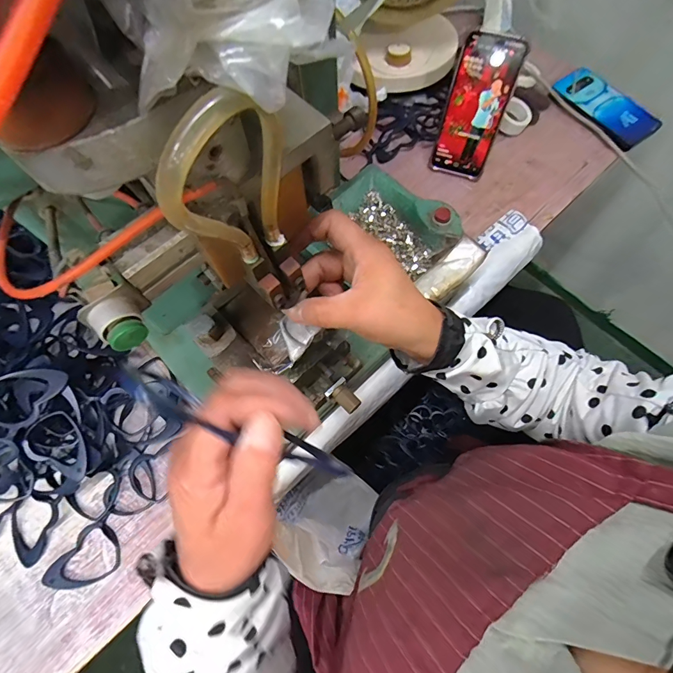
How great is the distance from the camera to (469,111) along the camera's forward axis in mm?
526

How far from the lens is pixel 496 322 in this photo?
0.302m

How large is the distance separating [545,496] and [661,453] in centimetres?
6.9

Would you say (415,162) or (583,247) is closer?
(415,162)

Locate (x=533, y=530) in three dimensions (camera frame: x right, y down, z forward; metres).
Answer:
(0.121, 0.120, 0.239)

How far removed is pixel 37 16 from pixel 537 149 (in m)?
0.673

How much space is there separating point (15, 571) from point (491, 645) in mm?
486

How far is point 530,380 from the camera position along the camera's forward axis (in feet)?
1.023

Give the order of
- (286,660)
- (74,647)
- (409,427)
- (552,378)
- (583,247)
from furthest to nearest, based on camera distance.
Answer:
(583,247), (409,427), (74,647), (552,378), (286,660)

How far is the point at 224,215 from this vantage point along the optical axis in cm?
18.6

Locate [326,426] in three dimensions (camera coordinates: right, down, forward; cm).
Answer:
(-1.2, 10.6, 45.6)

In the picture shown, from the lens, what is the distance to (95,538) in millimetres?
423

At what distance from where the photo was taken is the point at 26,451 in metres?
0.402

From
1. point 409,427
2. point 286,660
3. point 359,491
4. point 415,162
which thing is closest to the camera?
point 286,660

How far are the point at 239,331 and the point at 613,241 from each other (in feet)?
3.744

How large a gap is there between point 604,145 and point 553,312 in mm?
267

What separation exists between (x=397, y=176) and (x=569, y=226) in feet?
2.528

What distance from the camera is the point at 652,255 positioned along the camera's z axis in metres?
1.001

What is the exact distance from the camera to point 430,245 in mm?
471

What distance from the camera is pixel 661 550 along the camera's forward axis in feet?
0.616

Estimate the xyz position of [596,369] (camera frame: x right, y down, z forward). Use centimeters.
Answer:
(22.0, 2.8, 32.8)

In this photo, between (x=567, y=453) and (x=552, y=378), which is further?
(x=552, y=378)

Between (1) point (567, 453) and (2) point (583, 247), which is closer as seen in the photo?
(1) point (567, 453)
